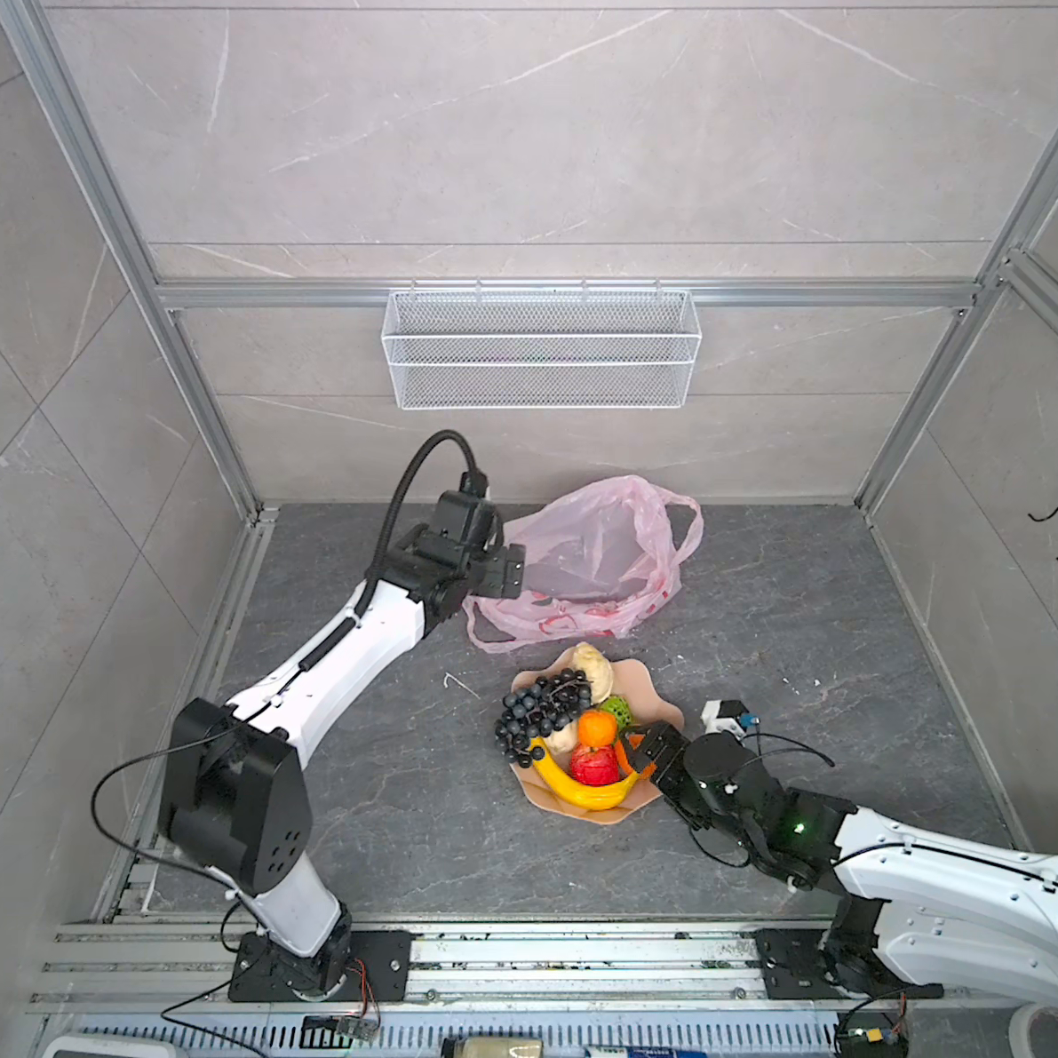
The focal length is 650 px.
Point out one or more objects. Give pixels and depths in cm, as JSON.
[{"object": "red fake strawberry", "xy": [592, 764], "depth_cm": 83.2}]
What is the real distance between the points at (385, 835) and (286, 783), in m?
0.449
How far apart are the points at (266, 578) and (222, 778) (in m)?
0.692
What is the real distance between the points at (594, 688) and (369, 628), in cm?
41.8
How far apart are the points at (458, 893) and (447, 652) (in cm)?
34.7
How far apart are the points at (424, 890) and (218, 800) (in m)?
0.420
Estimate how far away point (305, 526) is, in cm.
119.9
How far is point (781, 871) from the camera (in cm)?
60.9
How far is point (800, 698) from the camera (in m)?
0.980
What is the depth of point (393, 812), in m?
0.867
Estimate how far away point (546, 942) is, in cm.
77.6
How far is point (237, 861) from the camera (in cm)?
45.5
